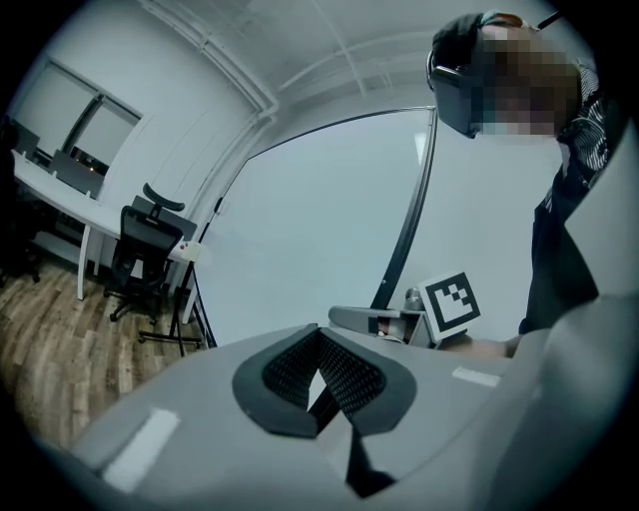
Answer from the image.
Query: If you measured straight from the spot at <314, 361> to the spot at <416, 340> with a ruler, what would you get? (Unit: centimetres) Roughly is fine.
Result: 11cm
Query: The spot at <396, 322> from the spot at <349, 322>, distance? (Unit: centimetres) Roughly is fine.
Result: 6cm
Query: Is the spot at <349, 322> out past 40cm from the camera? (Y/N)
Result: N
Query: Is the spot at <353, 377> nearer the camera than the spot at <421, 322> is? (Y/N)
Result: Y
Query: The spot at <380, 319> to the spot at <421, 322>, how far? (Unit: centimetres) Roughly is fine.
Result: 5cm
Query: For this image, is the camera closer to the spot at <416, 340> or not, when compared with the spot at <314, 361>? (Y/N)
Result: N
